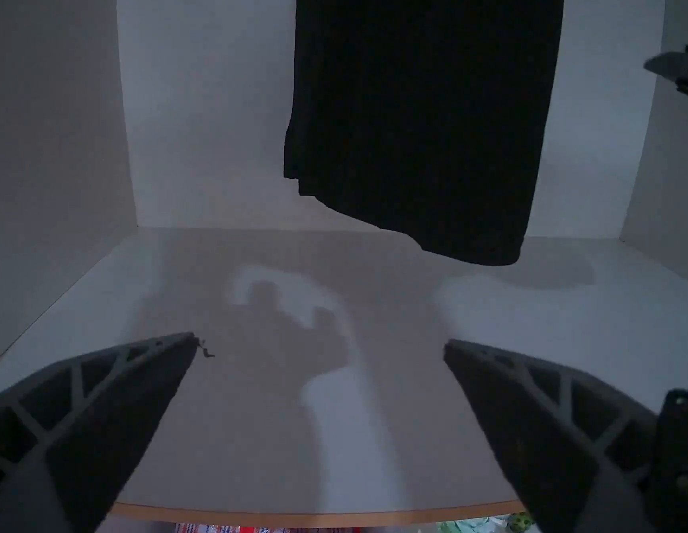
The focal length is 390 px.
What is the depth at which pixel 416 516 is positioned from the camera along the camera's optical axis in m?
0.261

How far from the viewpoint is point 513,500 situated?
26.5 centimetres

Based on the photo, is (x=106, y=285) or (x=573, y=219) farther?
(x=573, y=219)

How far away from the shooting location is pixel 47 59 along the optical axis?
0.362m

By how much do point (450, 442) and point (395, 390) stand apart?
0.221ft

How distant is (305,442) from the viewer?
11.92 inches

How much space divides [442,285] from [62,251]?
1.658 ft

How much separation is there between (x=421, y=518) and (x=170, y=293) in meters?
0.374

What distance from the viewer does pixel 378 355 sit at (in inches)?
15.93

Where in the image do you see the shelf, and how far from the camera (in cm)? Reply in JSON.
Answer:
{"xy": [558, 328], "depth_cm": 46.6}

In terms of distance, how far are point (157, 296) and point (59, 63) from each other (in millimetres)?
310

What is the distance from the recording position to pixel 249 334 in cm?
41.9

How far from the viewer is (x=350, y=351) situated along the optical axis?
406 millimetres

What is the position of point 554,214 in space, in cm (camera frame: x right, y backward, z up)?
(40.9, -73.3, 9.6)

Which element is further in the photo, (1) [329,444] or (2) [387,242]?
(2) [387,242]

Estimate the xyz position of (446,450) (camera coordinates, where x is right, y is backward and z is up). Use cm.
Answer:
(8.1, -30.6, -14.5)

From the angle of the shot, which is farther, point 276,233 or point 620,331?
point 276,233

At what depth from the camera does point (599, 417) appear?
7.3 centimetres
